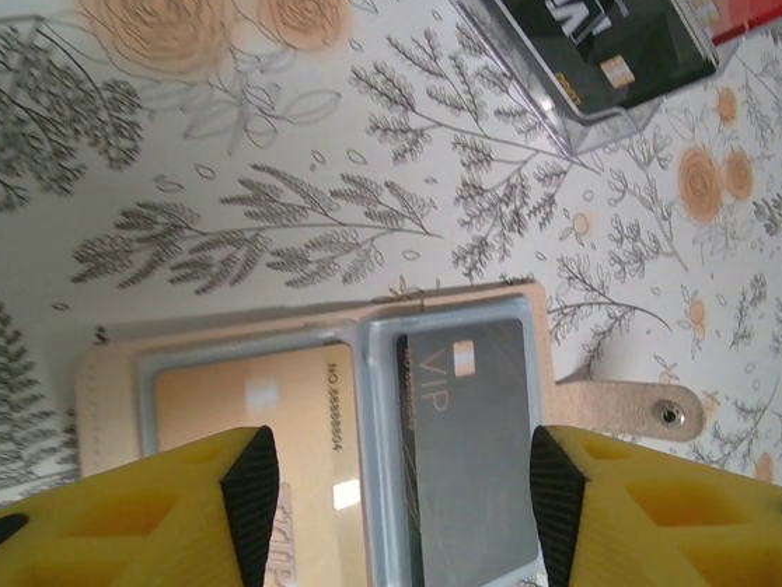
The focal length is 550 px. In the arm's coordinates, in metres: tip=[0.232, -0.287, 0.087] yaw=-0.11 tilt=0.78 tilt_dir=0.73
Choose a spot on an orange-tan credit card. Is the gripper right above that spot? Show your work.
Orange-tan credit card: at (293, 391)
Going straight down, the gripper lands at: (274, 400)
Gap right in the picture ≈ 0.006 m
Gap up in the picture ≈ 0.003 m
Picture right, in the arm's axes = (cos(yaw), sin(yaw)) = (cos(-0.11), sin(-0.11)) = (0.994, -0.110)
Picture up, in the arm's axes = (-sin(yaw), cos(yaw)) = (0.110, 0.994)
Move = gap right × picture right + gap up × picture up = 0.006 × (0.994, -0.110) + 0.003 × (0.110, 0.994) = (0.006, 0.002) m
Target = tip + move = (0.232, -0.287) + (0.006, 0.002) = (0.238, -0.285) m
Length of the move = √(0.006² + 0.002²) = 0.006 m
Lined up (within 0.02 m)? 0.006 < 0.02, so yes
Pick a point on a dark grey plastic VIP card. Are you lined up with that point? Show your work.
Dark grey plastic VIP card: at (464, 390)
Going straight down, the gripper lands at: (274, 400)
Gap right in the picture ≈ 0.065 m
Gap up in the picture ≈ -0.003 m
Picture right, in the arm's axes = (cos(yaw), sin(yaw)) = (cos(-0.11), sin(-0.11)) = (0.994, -0.110)
Picture up, in the arm's axes = (-sin(yaw), cos(yaw)) = (0.110, 0.994)
Move = gap right × picture right + gap up × picture up = 0.065 × (0.994, -0.110) + (-0.003) × (0.110, 0.994) = (0.064, -0.010) m
Target = tip + move = (0.232, -0.287) + (0.064, -0.010) = (0.296, -0.297) m
Length of the move = √(0.064² + (-0.010)²) = 0.065 m
Lined up (within 0.02 m)? 0.065 ≥ 0.02, so no
